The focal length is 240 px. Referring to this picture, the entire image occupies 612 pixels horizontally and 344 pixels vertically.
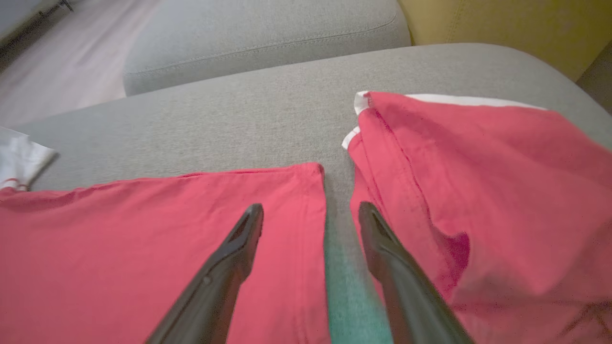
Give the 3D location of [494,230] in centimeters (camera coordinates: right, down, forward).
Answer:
(7.4, 1.5, 9.1)

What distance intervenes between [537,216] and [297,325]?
115 millimetres

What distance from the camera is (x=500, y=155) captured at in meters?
0.099

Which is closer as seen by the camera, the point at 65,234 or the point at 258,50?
the point at 65,234

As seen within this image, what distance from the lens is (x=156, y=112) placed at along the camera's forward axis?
0.824ft

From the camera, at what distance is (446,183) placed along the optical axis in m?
0.111

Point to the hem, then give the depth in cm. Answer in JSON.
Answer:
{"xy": [306, 177], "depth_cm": 16.6}

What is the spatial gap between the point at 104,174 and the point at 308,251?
19.6cm

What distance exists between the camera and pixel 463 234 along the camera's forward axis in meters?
0.093

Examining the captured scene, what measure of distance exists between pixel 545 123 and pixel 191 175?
23.0cm

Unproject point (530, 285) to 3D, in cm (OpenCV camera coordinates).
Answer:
(8.3, 3.5, 8.3)

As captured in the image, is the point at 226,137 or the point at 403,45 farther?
the point at 403,45

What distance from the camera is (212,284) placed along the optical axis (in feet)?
0.221

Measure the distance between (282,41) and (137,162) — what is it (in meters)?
0.298

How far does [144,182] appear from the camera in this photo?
185 millimetres

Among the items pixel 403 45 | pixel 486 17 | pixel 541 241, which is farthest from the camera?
pixel 403 45

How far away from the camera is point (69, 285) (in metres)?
0.152

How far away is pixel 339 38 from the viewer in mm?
375
